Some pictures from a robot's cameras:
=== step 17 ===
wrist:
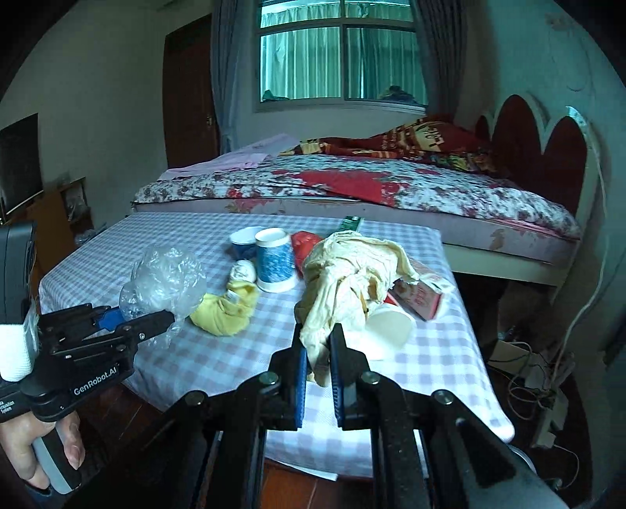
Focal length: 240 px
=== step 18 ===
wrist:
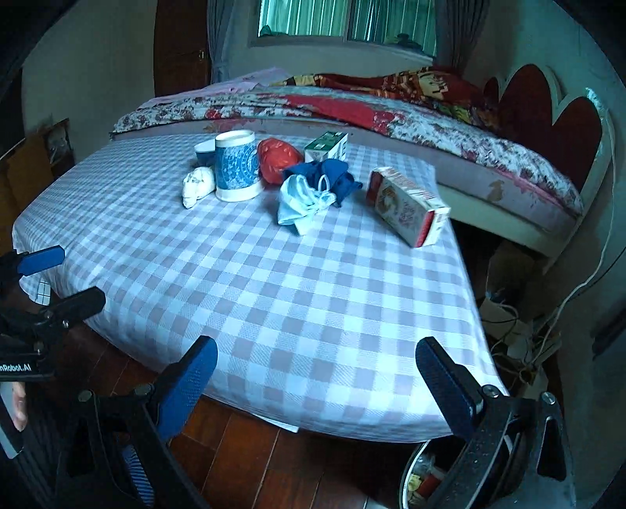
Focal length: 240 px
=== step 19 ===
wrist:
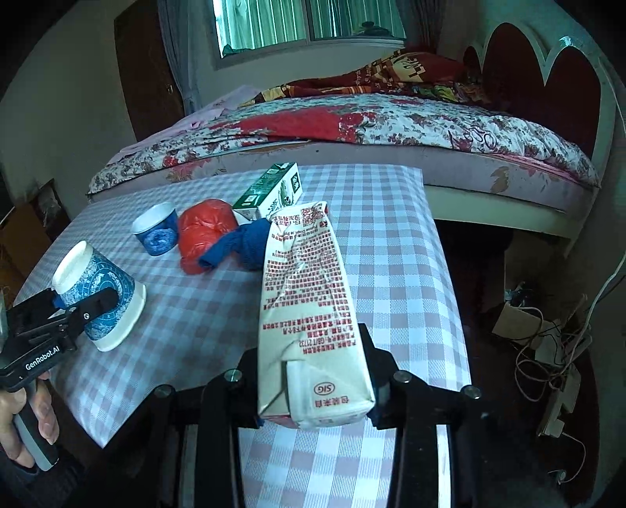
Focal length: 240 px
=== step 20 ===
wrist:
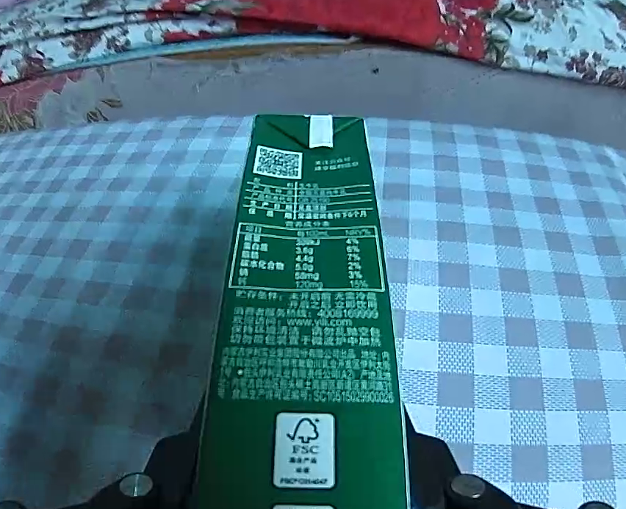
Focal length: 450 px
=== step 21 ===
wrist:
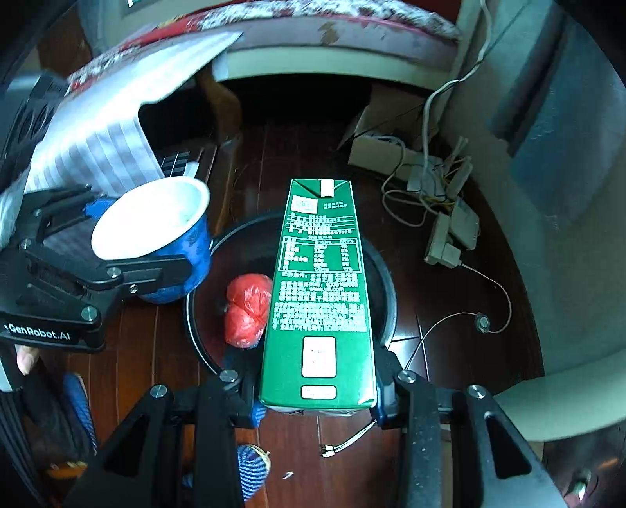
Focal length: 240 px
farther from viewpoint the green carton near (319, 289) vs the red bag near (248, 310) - The red bag.
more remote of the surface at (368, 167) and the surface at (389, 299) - The surface at (368, 167).
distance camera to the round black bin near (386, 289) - 27 cm.
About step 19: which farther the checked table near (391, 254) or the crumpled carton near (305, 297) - The checked table.
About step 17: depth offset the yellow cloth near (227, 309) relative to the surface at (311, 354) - 17 cm.
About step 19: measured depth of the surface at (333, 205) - 33 cm.
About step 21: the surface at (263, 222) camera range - 31 cm.
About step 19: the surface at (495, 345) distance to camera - 55 cm.
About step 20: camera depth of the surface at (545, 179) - 24 cm.
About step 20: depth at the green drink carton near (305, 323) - 9 cm.
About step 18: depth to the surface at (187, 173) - 37 cm.
